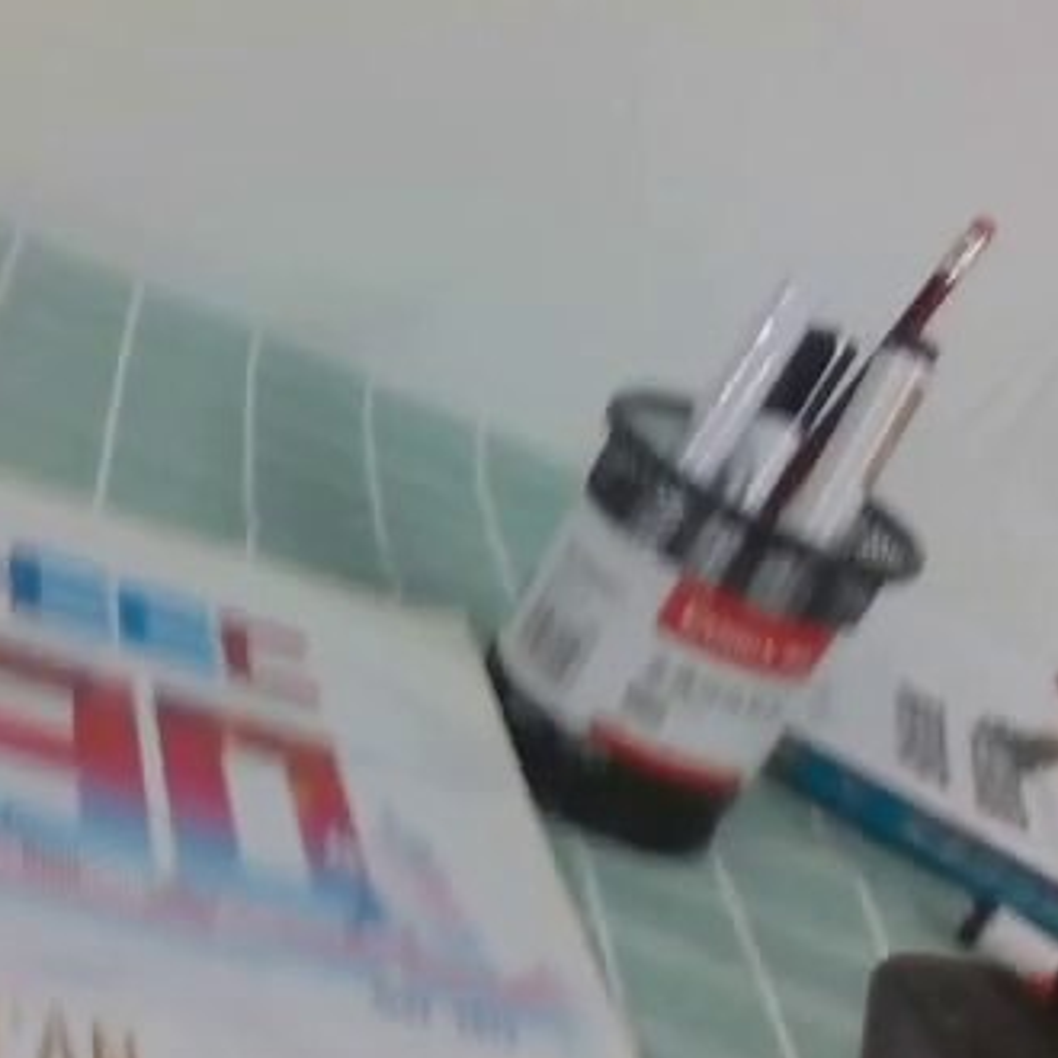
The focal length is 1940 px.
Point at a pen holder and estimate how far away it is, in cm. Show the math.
Position in the image: (665, 639)
Edge pixels: (580, 824), (749, 515)
Span in the image = sqrt((749 - 580)^2 + (824 - 515)^2) = 352 px
Actual span ≈ 9.9 cm
Distance from the camera = focal length * actual span / span in the image = 1940 * 9.9 / 352 = 54.6 cm
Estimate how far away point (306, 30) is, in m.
0.739
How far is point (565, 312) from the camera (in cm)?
79.2
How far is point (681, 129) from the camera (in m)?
0.756
